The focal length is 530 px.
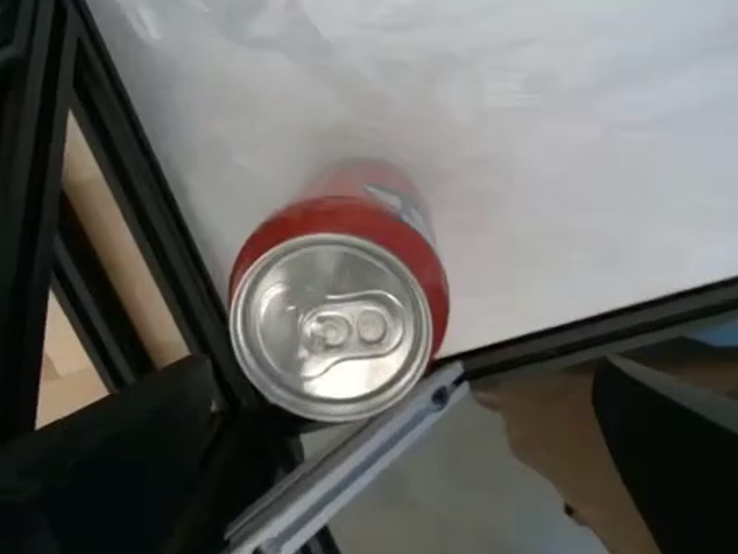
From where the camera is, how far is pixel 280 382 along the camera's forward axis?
0.504 feet

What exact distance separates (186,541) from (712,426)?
19.2 centimetres

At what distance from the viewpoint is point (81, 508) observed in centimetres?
6.4

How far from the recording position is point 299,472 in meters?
0.239

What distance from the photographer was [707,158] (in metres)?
0.243

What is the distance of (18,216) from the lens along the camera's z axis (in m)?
0.166

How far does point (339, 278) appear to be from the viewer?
5.62 inches

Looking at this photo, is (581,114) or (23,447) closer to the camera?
(23,447)

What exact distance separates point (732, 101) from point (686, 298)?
3.57 inches

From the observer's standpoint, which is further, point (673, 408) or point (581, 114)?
point (581, 114)

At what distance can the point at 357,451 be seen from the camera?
0.241 m

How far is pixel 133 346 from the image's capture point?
28.5cm

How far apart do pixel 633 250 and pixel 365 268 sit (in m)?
0.172

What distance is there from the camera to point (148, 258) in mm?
260

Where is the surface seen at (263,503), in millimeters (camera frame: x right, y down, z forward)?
(-47, 100, 229)

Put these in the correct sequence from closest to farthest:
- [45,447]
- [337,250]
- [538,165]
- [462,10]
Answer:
[45,447] < [337,250] < [462,10] < [538,165]

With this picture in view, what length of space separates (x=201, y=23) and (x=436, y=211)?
13.6cm

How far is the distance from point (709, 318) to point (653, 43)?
5.23 inches

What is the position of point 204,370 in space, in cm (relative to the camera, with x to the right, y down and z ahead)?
(-3.2, 1.8, 10.1)

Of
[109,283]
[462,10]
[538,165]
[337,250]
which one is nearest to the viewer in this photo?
[337,250]

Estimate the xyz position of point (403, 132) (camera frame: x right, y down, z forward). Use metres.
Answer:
(0.015, -0.066, 0.245)

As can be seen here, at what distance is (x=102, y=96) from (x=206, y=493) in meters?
0.183

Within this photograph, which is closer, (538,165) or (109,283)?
(538,165)
